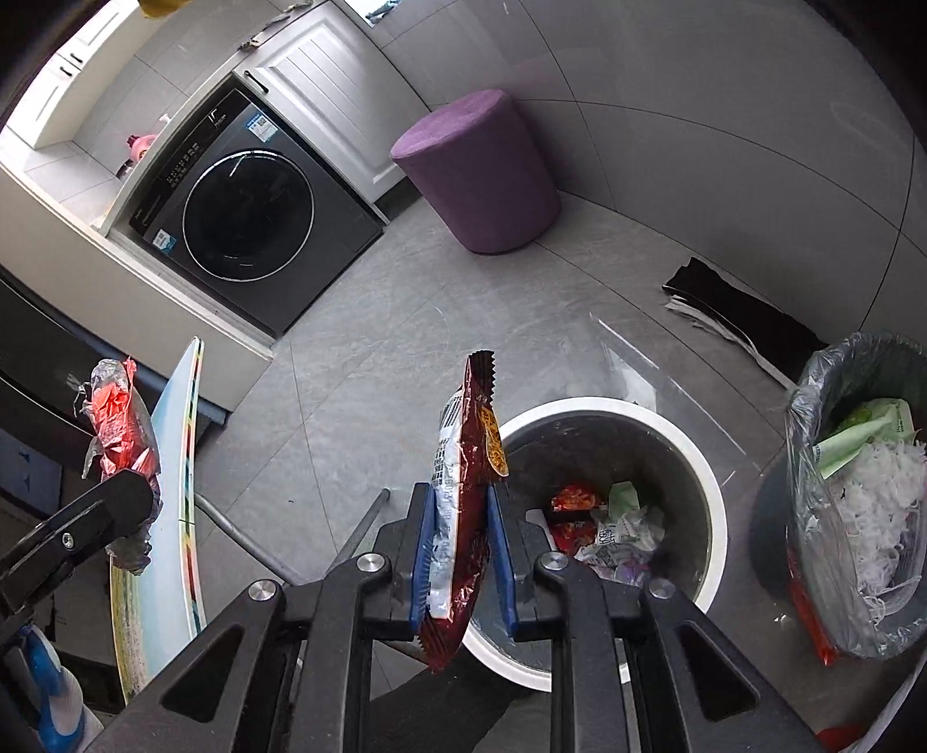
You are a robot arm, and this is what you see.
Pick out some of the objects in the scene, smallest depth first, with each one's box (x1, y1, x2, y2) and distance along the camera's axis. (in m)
- white round trash bin: [464, 397, 727, 692]; 0.319 m
- purple stool: [391, 90, 560, 254]; 0.593 m
- black washing machine: [130, 87, 382, 335]; 0.908 m

